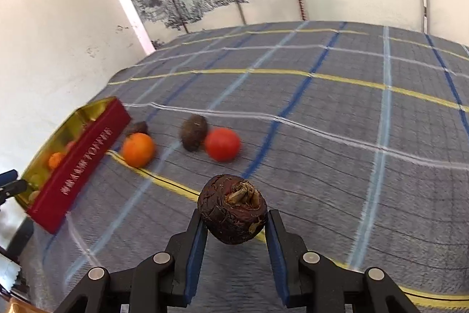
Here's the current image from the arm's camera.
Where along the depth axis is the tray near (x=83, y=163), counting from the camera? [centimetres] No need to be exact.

26 cm or so.

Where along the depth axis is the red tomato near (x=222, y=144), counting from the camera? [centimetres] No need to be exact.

19 cm or so.

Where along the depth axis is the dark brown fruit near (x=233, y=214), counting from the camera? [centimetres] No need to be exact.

11 cm or so.

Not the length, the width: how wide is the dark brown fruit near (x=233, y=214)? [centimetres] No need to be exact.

4 cm

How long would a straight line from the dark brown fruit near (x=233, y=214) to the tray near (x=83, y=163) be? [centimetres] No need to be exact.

Best guess: 26 cm.

